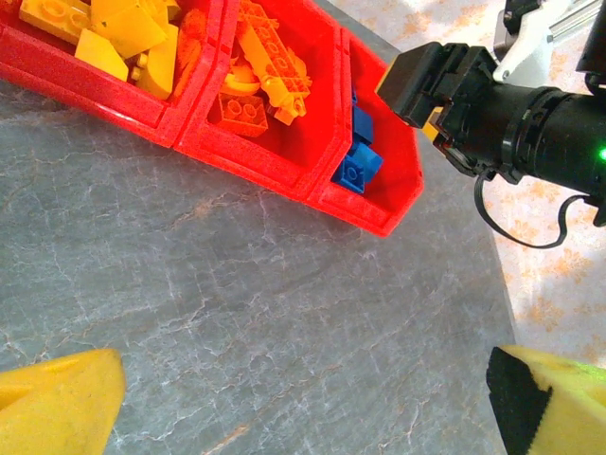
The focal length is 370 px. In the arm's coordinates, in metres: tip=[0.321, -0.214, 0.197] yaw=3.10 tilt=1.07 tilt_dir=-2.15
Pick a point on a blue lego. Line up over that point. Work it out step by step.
Blue lego: at (347, 175)
Where the gripper would land: (96, 377)
Offset right in the image ≈ 0.177 m
Offset up in the image ≈ 0.185 m
Image right, in the arm's axes = (cos(yaw), sin(yaw)) = (cos(3.10), sin(3.10)) = (-0.999, 0.042)
Image up, in the arm's axes = (-sin(yaw), cos(yaw)) = (-0.042, -0.999)
Move = offset right · image right + offset up · image up = 0.177 · (-0.999, 0.042) + 0.185 · (-0.042, -0.999) = (-0.185, -0.177) m
Goal = tip + move = (0.321, -0.214) + (-0.185, -0.177) = (0.136, -0.391) m
Distance to move = √((-0.185)² + (-0.177)²) = 0.256 m
Already lined up (within 0.02 m)? 0.256 ≥ 0.02, so no
